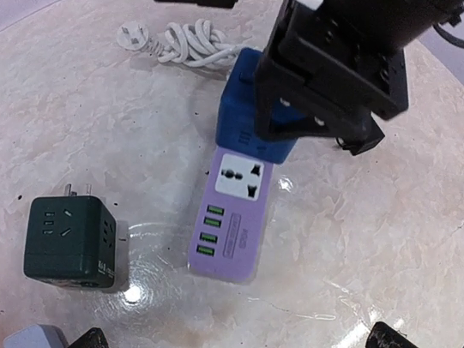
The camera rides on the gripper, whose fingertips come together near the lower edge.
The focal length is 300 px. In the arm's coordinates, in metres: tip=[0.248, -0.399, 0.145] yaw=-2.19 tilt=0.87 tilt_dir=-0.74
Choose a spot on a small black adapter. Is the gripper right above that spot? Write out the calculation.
Small black adapter: pixel (71, 233)
Where the gripper would land: (212, 331)
Offset right in the image ≈ -0.095 m
Offset up in the image ≈ 0.060 m
Image right, in the arm's axes = (cos(yaw), sin(yaw)) = (cos(-2.19), sin(-2.19)) = (-0.580, -0.814)
Image up, in the arm's axes = (-sin(yaw), cos(yaw)) = (0.814, -0.580)
Move = offset right * image right + offset up * image up = -0.095 * (-0.580, -0.814) + 0.060 * (0.814, -0.580) = (0.104, 0.043) m
New position = tip + move = (0.248, -0.399) + (0.104, 0.043) = (0.352, -0.356) m
Length of the move = sqrt(0.104^2 + 0.043^2) = 0.113 m
Lined up (within 0.02 m)? 0.113 >= 0.02, so no
